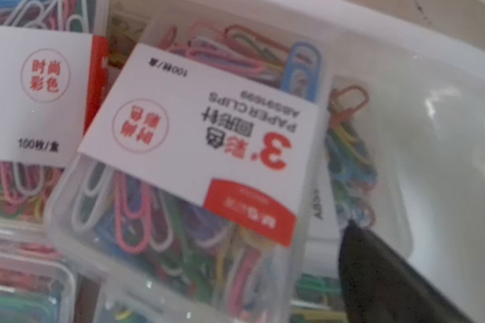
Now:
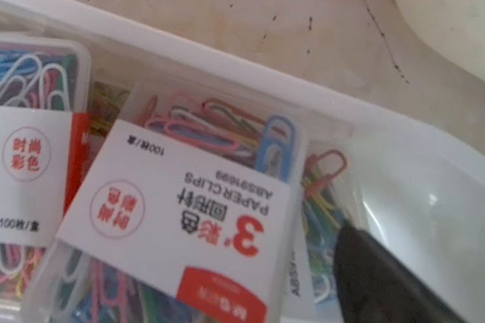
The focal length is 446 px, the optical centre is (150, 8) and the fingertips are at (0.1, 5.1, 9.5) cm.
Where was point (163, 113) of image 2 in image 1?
[183, 42]
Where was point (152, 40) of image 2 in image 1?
out of view
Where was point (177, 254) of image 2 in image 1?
[203, 167]
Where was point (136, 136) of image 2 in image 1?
[158, 59]
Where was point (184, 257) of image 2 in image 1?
[210, 169]
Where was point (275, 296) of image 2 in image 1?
[303, 209]
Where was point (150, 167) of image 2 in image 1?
[173, 86]
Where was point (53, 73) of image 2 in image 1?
out of view
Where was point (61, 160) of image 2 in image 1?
[81, 81]
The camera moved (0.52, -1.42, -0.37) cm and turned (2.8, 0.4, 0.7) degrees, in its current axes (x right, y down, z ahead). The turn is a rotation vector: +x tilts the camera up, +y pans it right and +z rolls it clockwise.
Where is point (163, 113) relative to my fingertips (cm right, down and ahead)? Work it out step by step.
In image 1: (183, 42)
Lens distortion: small
Without the rotation = (183, 42) rotated by (-2.8, -0.4, -0.7) degrees = (181, 64)
Parallax in y = 64 - 113 = -49 px
Pixels from centre = 64 - 8 = 56 px
Depth = (focal length * move down - pixels from centre * move ahead) / parallax = (446 * (-1.42) - 56 * (-0.37)) / (-49) = (-633.32 - (-20.72)) / (-49) = -612.6 / (-49) = 12.5 cm
Right of the camera = (x - centre x) * depth / focal length = (163 - 150) * 12.5 / 446 = 0.4 cm
Down from the camera = (y - centre y) * depth / focal length = (113 - 8) * 12.5 / 446 = 2.9 cm
Offset = (right, down, depth) - fingertips = (0.4, 2.9, 12.5) - (0.1, 5.1, 9.5) = (0.3, -2.2, 3.0) cm
Between the fingers? no
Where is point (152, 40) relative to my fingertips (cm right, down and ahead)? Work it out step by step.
In image 1: out of view, so can't triangulate
Depth ≈ 11.6 cm
Right of the camera = (x - centre x) * depth / focal length = (152 - 150) * 11.6 / 446 = 0.1 cm
Down from the camera = (y - centre y) * depth / focal length = (40 - 8) * 11.6 / 446 = 0.8 cm
Offset = (right, down, depth) - fingertips = (0.1, 0.8, 11.6) - (0.1, 5.1, 9.5) = (0.0, -4.3, 2.1) cm
Between the fingers? no
